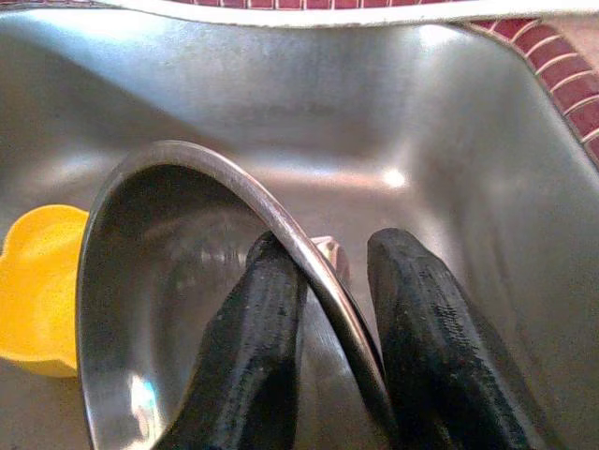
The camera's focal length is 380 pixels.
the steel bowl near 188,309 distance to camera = 163 millimeters.
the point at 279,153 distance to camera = 320 millimeters.
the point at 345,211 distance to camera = 316 millimeters.
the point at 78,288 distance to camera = 164 millimeters.
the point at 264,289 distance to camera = 68 millimeters.
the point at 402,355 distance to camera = 65 millimeters.
